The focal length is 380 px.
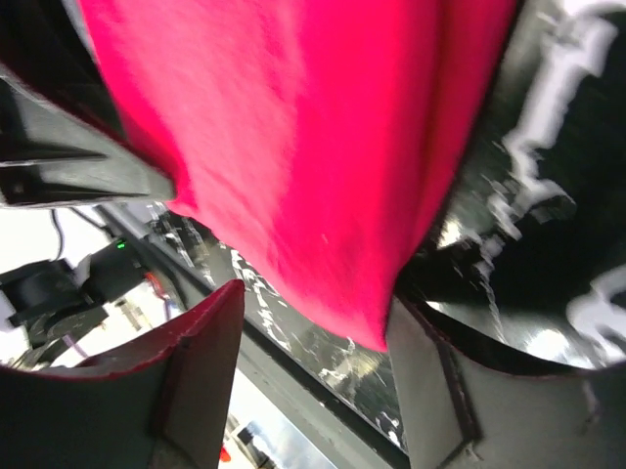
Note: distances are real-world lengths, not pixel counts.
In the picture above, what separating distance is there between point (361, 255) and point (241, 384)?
1.506 feet

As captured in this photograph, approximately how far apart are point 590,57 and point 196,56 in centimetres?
11.3

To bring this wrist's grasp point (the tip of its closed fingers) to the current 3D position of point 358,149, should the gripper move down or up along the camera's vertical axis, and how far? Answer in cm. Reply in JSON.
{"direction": "up", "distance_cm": 4.3}

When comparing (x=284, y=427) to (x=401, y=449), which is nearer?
(x=401, y=449)

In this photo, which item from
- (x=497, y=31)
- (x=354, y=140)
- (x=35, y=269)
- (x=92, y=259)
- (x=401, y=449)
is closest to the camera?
(x=497, y=31)

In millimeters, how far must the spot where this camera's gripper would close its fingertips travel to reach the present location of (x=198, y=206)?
85

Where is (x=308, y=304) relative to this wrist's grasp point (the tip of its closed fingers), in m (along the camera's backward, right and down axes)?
(-0.015, -0.002, 0.009)

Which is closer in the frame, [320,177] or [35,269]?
[320,177]

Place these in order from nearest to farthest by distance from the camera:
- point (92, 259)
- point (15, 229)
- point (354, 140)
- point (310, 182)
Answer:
point (354, 140)
point (310, 182)
point (92, 259)
point (15, 229)

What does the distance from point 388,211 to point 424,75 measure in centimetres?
3.8

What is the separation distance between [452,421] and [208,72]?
0.12 m

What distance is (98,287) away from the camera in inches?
17.32

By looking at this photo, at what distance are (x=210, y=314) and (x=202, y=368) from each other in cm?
1.6

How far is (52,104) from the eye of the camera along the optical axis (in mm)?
169

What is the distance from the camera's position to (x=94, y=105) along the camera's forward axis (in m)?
0.21

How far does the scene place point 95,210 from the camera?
53.0 cm

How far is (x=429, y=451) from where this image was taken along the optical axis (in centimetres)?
9.2

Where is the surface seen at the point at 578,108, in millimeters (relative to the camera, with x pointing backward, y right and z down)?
(-73, 50, -25)

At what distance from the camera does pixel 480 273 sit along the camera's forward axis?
11.4cm

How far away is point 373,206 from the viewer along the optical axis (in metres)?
0.11

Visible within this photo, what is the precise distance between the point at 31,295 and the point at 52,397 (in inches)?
17.18

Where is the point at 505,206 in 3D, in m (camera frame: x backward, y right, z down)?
(-0.096, 0.047, -0.008)

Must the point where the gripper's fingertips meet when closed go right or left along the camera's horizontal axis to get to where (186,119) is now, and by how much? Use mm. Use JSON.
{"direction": "left", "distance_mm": 52}

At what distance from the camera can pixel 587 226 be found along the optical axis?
0.08 m

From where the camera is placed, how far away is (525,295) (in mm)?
107

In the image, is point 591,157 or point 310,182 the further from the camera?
point 310,182

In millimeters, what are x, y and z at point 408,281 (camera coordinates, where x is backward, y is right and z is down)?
(-141, 34, 16)
